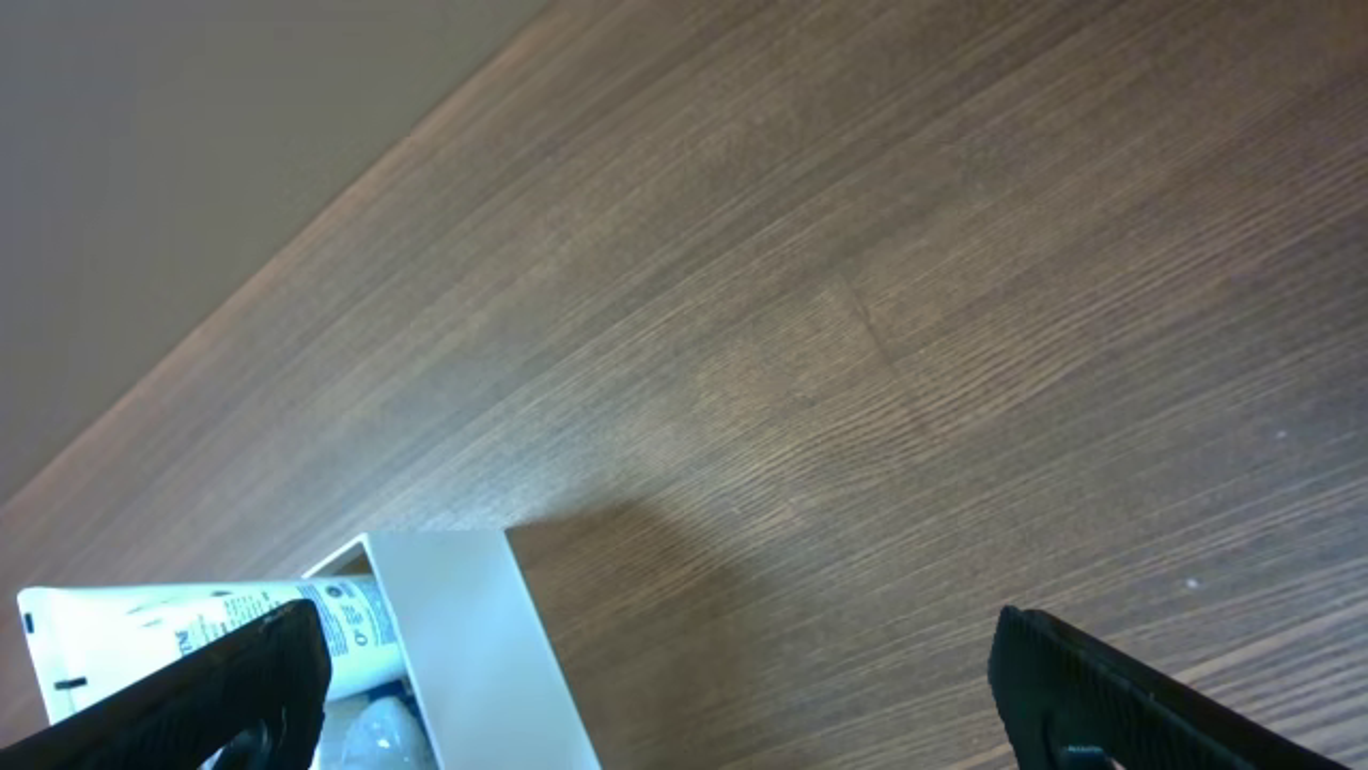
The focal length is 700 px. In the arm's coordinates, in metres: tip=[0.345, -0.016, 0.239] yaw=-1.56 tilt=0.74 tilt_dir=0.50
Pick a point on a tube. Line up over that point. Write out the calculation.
Tube: at (107, 634)
Where the gripper would land: (894, 563)
Error right in the picture ≈ -0.238 m
Error up in the picture ≈ -0.023 m
Picture right, in the arm's axes = (cos(yaw), sin(yaw)) = (cos(-1.56), sin(-1.56)) = (0.011, -1.000)
Picture up, in the arm's axes = (-sin(yaw), cos(yaw)) = (1.000, 0.011)
Move = error right · picture right + error up · picture up = -0.238 · (0.011, -1.000) + (-0.023) · (1.000, 0.011) = (-0.026, 0.238) m
Goal = tip + move = (0.345, -0.016) + (-0.026, 0.238) = (0.319, 0.222) m
Distance to move = √((-0.026)² + 0.238²) = 0.239 m
Lined up to begin with (within 0.02 m)? 0.239 ≥ 0.02, so no
